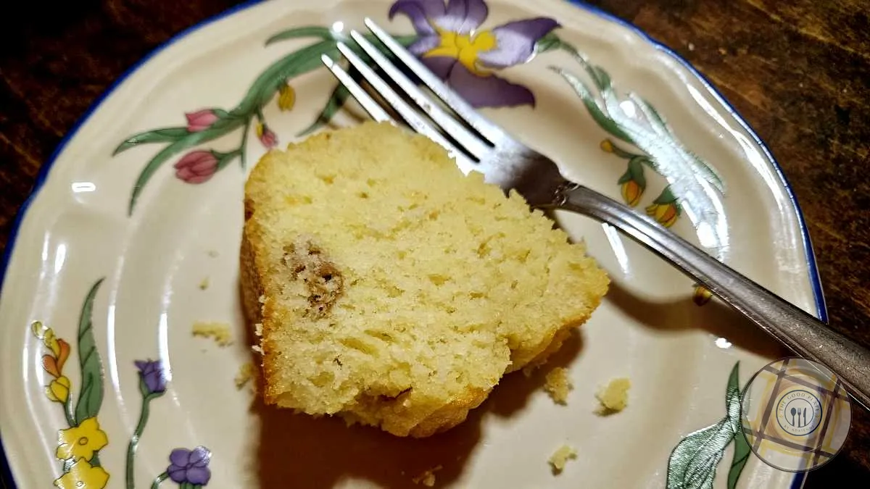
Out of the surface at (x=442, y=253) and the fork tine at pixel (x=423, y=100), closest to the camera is the surface at (x=442, y=253).
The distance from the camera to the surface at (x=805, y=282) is 0.184m.
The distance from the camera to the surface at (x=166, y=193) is 0.203m.
